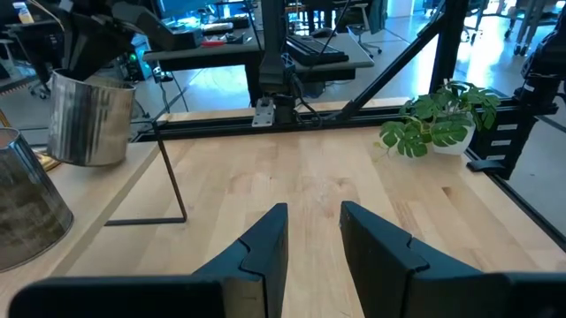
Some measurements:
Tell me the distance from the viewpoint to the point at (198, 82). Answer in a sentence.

Relative to the camera, the point at (198, 82) sits at a depth of 363.4 cm.

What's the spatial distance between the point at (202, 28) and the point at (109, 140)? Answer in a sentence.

The point at (109, 140) lies at a distance from the point at (202, 28) of about 96.2 cm.

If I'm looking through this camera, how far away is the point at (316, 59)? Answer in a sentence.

The picture puts the point at (316, 59) at a depth of 94.5 cm.

